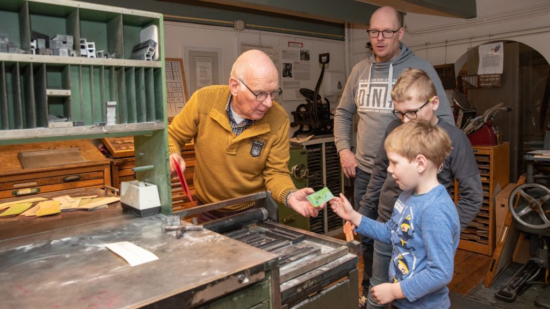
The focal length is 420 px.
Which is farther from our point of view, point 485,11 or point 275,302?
point 485,11

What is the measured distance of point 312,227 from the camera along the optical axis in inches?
161

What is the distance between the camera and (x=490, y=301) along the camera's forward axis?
9.46 ft

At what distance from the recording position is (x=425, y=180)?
4.70 ft

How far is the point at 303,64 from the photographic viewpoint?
4.96m

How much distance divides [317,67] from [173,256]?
4.32m

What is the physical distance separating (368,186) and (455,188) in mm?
2067

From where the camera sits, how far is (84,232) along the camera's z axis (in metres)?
1.32

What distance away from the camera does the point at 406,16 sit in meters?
4.90

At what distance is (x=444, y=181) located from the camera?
68.7 inches

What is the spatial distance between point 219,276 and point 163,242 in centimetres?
30

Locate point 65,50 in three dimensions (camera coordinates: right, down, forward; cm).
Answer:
(-60, -30, 120)

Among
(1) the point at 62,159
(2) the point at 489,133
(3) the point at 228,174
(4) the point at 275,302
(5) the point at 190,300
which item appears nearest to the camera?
(5) the point at 190,300

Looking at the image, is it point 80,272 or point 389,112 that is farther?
point 389,112

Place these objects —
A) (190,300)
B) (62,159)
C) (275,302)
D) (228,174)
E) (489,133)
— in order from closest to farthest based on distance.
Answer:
(190,300)
(275,302)
(228,174)
(62,159)
(489,133)

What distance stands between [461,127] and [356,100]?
5.93ft

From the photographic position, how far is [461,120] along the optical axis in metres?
3.83

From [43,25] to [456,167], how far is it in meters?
1.57

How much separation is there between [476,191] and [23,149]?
276cm

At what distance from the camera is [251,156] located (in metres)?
1.91

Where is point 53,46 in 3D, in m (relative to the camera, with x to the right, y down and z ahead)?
(-0.63, -0.31, 1.20)

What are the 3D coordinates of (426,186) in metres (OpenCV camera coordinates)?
(0.52, 0.11, 1.43)
